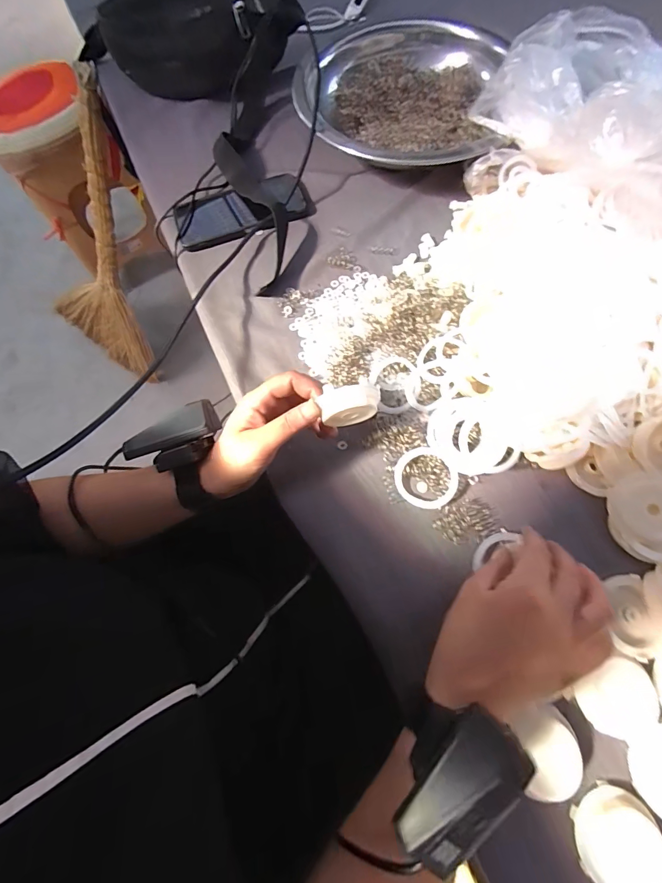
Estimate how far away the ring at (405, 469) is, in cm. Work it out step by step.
Opposite edges: (393, 478), (459, 478)
Real span ≈ 5.9 cm
Apparent span = 459 − 393 = 66 px
Focal length ≈ 390 px
Distance from the camera = focal length × real span ÷ apparent span = 390 × 5.9 ÷ 66 = 34.9 cm
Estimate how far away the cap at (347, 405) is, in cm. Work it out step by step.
Opposite edges: (316, 404), (380, 400)
Real span ≈ 5.0 cm
Apparent span = √((380 − 316)² + (404 − 400)²) = 64 px
Distance from the camera = focal length × real span ÷ apparent span = 390 × 5.0 ÷ 64 = 30.5 cm
